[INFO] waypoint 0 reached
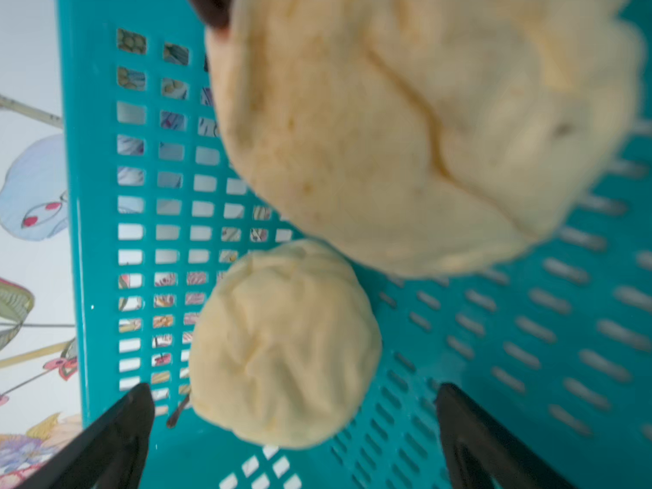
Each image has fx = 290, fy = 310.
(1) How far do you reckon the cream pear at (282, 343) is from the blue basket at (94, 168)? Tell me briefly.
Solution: I get 8.8 cm.
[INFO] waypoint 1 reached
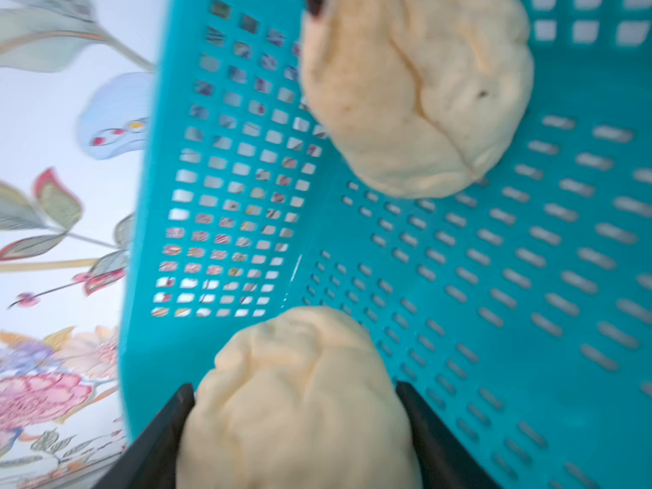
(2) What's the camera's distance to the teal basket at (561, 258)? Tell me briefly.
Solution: Maybe 11.4 cm.
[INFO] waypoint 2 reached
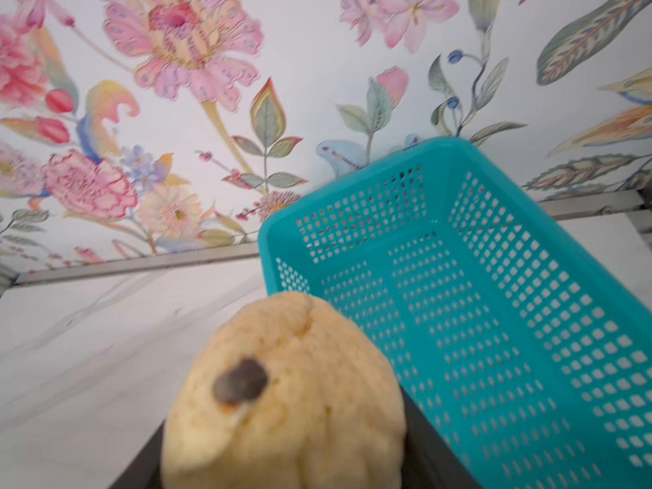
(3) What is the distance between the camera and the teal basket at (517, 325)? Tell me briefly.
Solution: About 33.1 cm from the camera.
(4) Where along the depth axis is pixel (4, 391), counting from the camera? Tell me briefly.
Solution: Approximately 44.0 cm.
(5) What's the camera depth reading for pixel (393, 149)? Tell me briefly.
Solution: 37.5 cm from the camera.
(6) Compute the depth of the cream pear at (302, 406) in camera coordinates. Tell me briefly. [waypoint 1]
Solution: Close to 7.3 cm.
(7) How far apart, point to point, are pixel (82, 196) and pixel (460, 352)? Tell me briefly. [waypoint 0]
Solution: Roughly 14.4 cm.
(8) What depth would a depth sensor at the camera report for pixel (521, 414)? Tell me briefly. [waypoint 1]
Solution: It's roughly 12.1 cm from the lens.
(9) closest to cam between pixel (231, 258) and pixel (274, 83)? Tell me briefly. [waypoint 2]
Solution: The closer one is pixel (274, 83).
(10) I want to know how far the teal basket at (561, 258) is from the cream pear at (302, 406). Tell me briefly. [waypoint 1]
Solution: I'd say 10.3 cm.
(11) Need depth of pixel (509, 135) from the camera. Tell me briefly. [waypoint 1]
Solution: 10.3 cm, roughly.
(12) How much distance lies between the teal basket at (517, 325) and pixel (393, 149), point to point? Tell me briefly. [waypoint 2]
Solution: 22.7 cm
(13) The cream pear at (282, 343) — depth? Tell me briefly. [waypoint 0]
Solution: 8.5 cm.
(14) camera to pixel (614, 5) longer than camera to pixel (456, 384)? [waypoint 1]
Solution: No.
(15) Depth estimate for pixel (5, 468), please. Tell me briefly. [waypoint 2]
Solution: Looks like 37.3 cm.
